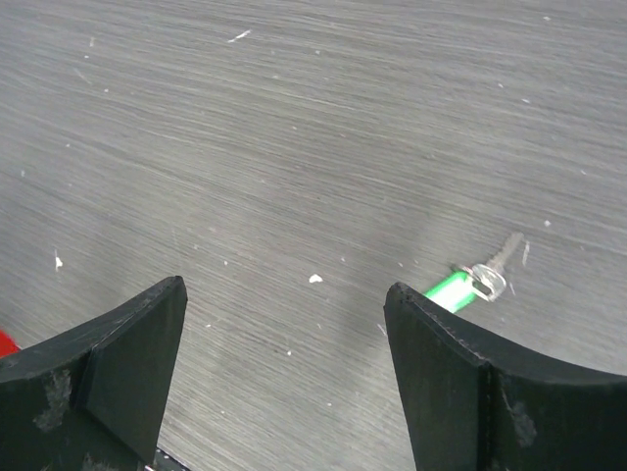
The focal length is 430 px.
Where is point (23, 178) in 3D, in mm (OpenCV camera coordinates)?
(-328, -65, 459)

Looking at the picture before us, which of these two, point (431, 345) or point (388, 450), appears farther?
point (388, 450)

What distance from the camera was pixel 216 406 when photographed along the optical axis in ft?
1.152

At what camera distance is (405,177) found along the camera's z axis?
0.334 metres

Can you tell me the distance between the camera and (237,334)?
35.5cm

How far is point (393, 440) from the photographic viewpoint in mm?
307

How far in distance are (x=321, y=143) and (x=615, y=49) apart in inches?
8.54

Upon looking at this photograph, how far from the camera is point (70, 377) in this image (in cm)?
7.2

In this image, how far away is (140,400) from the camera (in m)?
0.106

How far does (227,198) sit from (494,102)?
22.8 centimetres

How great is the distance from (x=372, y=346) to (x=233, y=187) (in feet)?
0.592

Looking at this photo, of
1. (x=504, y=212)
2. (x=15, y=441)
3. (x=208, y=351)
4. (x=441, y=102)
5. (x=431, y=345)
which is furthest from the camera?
(x=208, y=351)

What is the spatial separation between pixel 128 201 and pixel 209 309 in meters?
0.141

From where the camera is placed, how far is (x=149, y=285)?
0.388 meters

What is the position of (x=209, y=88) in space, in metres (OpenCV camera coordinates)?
(-0.100, -0.140, 0.401)

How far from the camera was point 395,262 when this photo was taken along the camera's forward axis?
0.326 meters

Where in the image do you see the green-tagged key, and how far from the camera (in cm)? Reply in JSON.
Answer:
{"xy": [473, 284], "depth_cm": 30.6}

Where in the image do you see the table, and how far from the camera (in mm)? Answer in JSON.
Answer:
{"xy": [321, 118], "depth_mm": 362}

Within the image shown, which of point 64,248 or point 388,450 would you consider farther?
point 64,248
